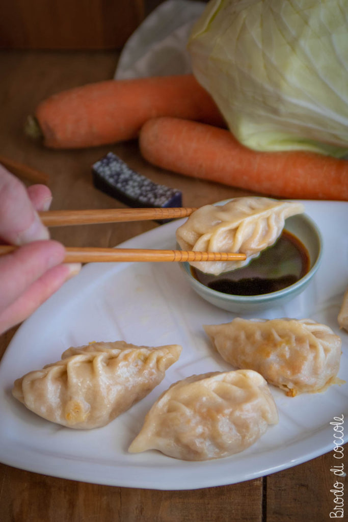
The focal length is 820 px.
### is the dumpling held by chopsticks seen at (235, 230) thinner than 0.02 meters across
no

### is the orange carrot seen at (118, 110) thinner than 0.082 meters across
yes

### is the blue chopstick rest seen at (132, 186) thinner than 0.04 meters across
yes

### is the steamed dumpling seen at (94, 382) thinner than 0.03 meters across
no

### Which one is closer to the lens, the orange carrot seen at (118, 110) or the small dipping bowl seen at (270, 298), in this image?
the small dipping bowl

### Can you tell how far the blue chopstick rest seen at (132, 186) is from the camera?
586 millimeters

